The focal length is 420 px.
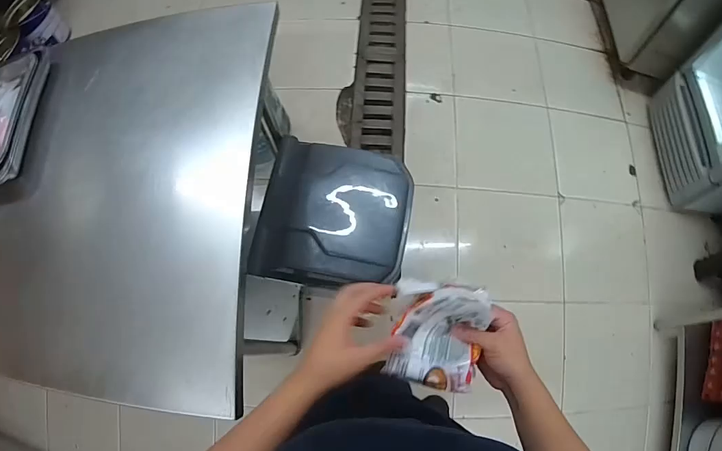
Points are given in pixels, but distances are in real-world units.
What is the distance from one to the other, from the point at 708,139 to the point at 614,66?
0.602m

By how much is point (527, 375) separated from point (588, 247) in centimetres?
114.4

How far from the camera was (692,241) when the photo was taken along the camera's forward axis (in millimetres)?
1356

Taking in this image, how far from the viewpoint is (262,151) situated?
100.5cm

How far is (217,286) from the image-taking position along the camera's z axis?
53.5cm

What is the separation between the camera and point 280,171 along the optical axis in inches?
37.74

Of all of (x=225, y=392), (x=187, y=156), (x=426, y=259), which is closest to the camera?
(x=225, y=392)

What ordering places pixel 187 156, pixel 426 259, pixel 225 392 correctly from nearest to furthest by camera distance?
pixel 225 392 < pixel 187 156 < pixel 426 259

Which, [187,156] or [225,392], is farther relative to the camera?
[187,156]

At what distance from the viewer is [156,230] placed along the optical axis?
57.3cm

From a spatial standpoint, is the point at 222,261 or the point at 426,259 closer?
the point at 222,261

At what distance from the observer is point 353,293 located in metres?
0.450

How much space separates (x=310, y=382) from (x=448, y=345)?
15.7 cm

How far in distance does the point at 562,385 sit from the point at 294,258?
39.36 inches

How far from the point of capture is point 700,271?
1227 millimetres

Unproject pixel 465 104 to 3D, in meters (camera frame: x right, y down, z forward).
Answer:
(0.392, -0.462, 1.524)

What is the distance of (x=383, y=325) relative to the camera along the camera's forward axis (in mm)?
485

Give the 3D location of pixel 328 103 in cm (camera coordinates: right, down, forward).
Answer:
(-12.5, -46.0, 154.8)

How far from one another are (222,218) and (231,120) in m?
0.157

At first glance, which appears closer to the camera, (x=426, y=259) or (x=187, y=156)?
(x=187, y=156)

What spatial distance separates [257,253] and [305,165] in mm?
223

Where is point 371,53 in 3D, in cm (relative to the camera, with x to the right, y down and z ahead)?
(4.0, -69.3, 160.5)

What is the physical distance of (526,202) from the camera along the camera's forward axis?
145.0 centimetres
